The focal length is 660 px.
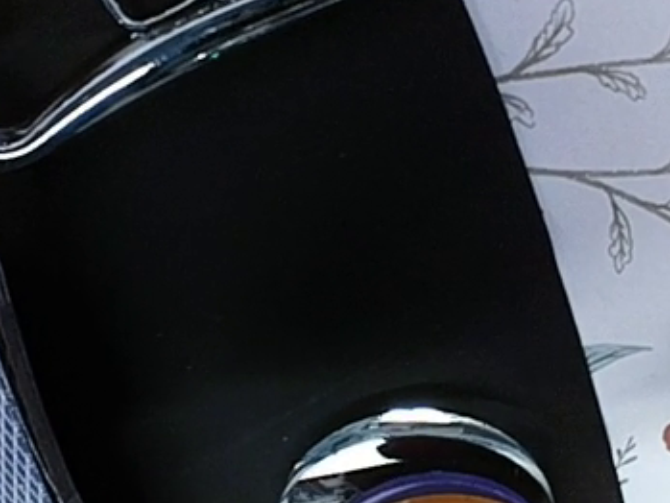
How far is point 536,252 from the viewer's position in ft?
0.373

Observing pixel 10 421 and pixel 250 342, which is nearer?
pixel 10 421

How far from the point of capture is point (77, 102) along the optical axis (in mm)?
106

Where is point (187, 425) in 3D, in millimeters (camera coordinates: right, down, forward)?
(-30, 36, 129)

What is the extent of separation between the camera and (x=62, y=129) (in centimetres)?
10.8

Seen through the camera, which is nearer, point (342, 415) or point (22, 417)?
point (22, 417)

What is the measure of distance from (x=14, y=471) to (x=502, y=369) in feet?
0.304

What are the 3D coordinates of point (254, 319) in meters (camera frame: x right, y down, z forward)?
(-0.015, 0.013, 0.122)

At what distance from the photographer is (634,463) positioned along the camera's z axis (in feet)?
0.399

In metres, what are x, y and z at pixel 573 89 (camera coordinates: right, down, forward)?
(0.042, -0.028, 0.107)

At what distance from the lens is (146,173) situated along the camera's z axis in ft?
0.386

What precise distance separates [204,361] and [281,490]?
0.105 feet

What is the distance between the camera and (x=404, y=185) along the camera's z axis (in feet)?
0.373

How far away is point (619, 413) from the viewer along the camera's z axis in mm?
119

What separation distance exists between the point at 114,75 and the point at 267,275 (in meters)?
0.045

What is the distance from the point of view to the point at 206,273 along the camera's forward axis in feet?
0.397

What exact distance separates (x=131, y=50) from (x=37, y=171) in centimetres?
3.5

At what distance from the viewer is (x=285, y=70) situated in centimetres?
11.1

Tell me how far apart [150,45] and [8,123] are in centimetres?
3.9
